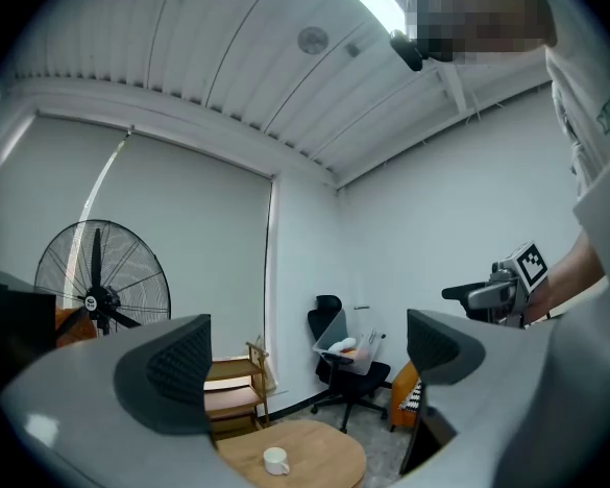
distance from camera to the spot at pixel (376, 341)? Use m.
1.192

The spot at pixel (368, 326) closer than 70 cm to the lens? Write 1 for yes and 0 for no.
0

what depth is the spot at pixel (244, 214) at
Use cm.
158.3

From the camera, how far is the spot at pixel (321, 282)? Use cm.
169.5

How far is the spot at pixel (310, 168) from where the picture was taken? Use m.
1.996

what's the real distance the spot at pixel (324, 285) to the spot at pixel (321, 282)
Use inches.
2.2

